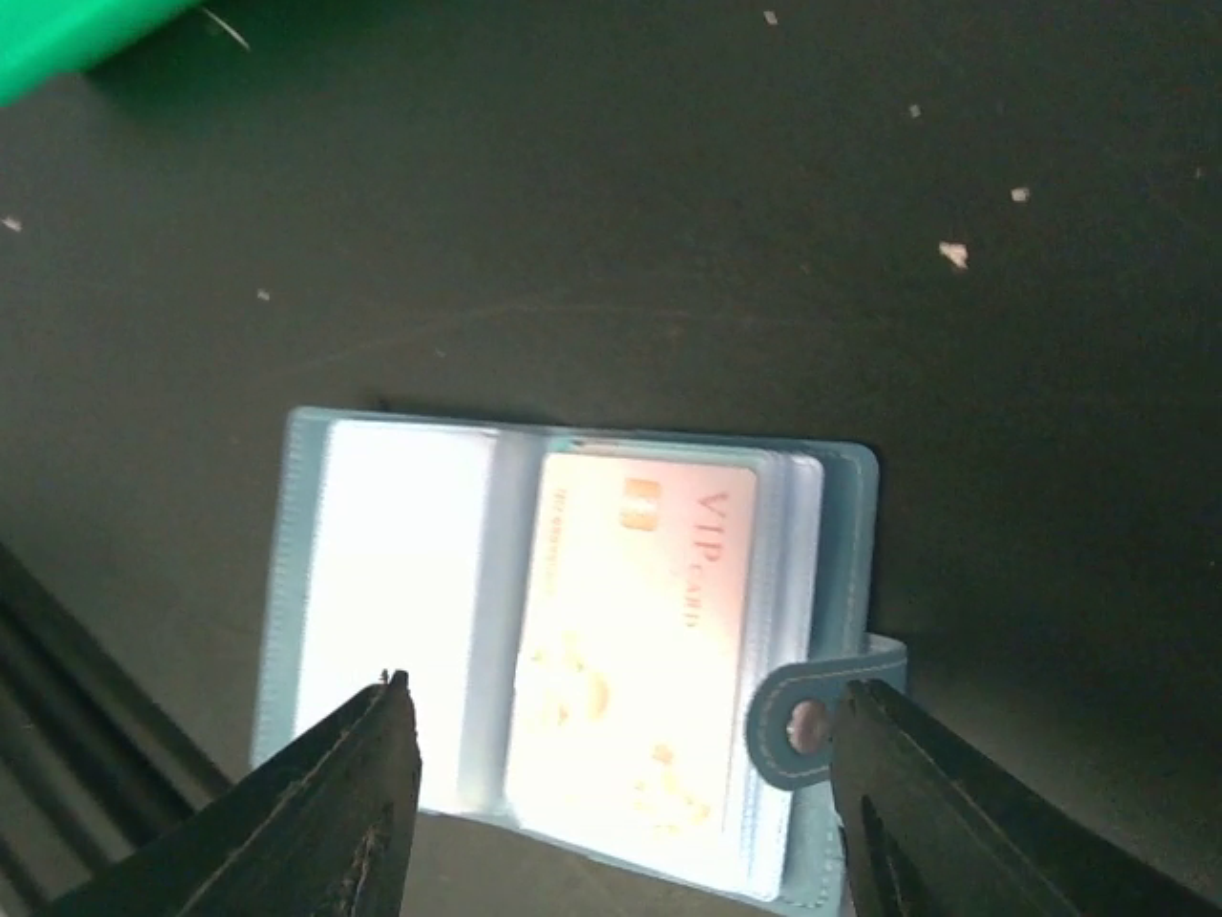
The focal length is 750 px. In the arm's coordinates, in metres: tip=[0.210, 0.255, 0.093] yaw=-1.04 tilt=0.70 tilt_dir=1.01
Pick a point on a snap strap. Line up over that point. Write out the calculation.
Snap strap: at (791, 711)
Where the gripper would land: (743, 662)
Error right in the image ≈ 0.014 m
Error up in the image ≈ -0.005 m
Image right, in the arm's axes = (cos(yaw), sin(yaw)) = (cos(-1.04), sin(-1.04)) = (0.506, -0.862)
Image up, in the arm's axes = (-sin(yaw), cos(yaw)) = (0.862, 0.506)
Move = error right × image right + error up × image up = 0.014 × (0.506, -0.862) + (-0.005) × (0.862, 0.506) = (0.003, -0.015) m
Goal = tip + move = (0.210, 0.255) + (0.003, -0.015) = (0.213, 0.240) m
Distance to move = √(0.003² + (-0.015)²) = 0.015 m
Lined up to begin with (within 0.02 m)? 0.015 < 0.02, so yes
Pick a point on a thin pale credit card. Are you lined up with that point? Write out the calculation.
Thin pale credit card: at (625, 692)
Where the gripper would land: (743, 662)
Error right in the image ≈ -0.028 m
Error up in the image ≈ -0.008 m
Image right, in the arm's axes = (cos(yaw), sin(yaw)) = (cos(-1.04), sin(-1.04)) = (0.506, -0.862)
Image up, in the arm's axes = (-sin(yaw), cos(yaw)) = (0.862, 0.506)
Move = error right × image right + error up × image up = -0.028 × (0.506, -0.862) + (-0.008) × (0.862, 0.506) = (-0.021, 0.020) m
Goal = tip + move = (0.210, 0.255) + (-0.021, 0.020) = (0.189, 0.275) m
Distance to move = √((-0.021)² + 0.020²) = 0.029 m
Lined up (within 0.02 m)? 0.029 ≥ 0.02, so no
